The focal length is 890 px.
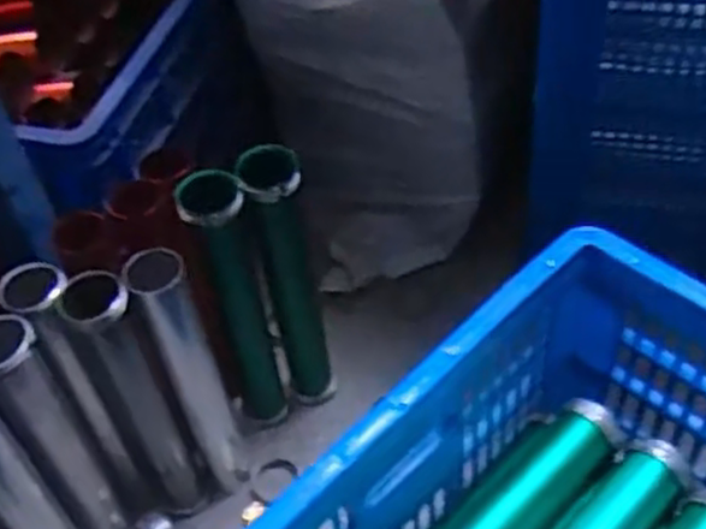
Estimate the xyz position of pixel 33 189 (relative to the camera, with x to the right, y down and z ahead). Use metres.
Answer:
(-0.279, -0.066, 0.764)

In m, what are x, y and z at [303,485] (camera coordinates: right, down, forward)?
(-0.033, 0.146, 0.585)

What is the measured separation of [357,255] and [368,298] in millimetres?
79

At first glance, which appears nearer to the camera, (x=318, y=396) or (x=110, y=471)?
(x=110, y=471)

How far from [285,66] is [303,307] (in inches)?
11.24

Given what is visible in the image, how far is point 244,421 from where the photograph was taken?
3.431ft

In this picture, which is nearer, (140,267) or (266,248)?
(140,267)

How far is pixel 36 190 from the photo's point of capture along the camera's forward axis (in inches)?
30.16

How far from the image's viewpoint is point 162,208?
0.81m

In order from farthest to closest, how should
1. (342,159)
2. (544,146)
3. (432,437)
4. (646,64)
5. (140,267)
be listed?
(342,159) > (544,146) > (646,64) > (140,267) > (432,437)

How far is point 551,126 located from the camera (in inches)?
38.69

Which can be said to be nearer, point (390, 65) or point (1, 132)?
point (1, 132)

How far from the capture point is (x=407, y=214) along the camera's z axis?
1186 millimetres

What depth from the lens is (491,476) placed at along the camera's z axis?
0.77 metres

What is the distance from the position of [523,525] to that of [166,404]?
15.19 inches

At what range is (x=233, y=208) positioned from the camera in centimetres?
80.1

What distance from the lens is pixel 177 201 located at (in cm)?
78.9

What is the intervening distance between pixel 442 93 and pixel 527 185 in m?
0.15

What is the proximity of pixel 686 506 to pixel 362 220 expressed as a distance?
607 millimetres

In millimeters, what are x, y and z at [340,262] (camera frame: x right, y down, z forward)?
(-17, -2, 1207)

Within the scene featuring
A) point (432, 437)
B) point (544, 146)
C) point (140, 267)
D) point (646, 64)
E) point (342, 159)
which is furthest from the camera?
point (342, 159)

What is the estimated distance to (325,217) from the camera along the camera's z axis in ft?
3.88

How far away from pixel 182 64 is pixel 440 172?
338 millimetres
